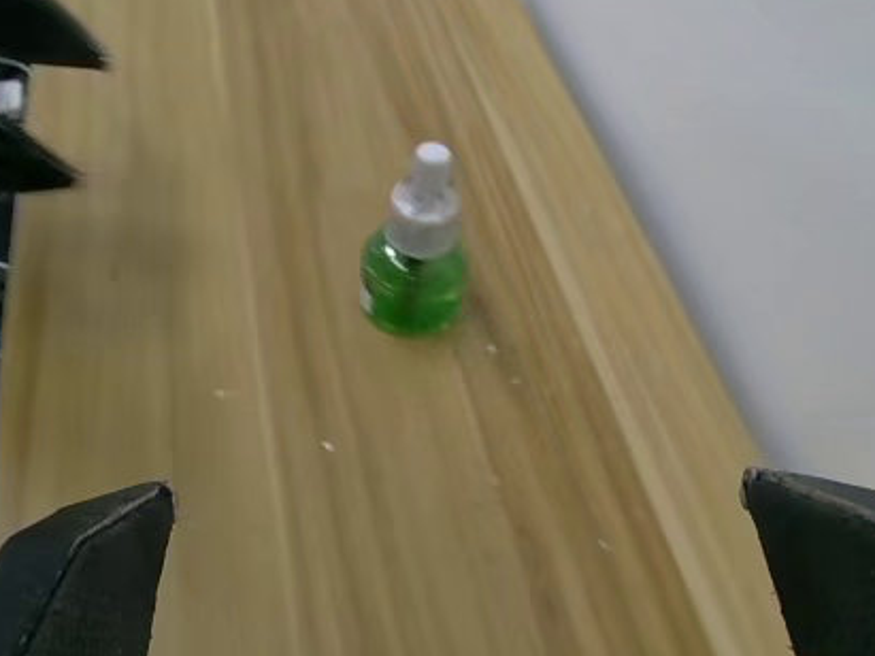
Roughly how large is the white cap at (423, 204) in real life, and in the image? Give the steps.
Actual size ≈ 4.0 cm
Endpoints: (420, 256), (428, 143)
Size in the image = sqrt((428 - 420)^2 + (256 - 143)^2) = 113 px
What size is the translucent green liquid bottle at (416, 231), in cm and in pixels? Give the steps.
Actual size ≈ 7.0 cm
Endpoints: (411, 336), (421, 146)
Size in the image = sqrt((421 - 411)^2 + (336 - 146)^2) = 190 px
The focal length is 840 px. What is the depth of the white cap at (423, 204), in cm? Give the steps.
Distance from the camera = focal length * actual size / size in the image = 840 * 4.0 / 113 = 29.7 cm
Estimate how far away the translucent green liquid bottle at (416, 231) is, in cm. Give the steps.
Distance from the camera = focal length * actual size / size in the image = 840 * 7.0 / 190 = 30.9 cm
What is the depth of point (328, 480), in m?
0.277
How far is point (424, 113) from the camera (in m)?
0.413
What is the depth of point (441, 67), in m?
0.443
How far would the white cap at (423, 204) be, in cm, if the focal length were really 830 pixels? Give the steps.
Distance from the camera = focal length * actual size / size in the image = 830 * 4.0 / 113 = 29.4 cm
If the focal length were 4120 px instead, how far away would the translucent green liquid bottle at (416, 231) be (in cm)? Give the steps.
Distance from the camera = focal length * actual size / size in the image = 4120 * 7.0 / 190 = 151.8 cm
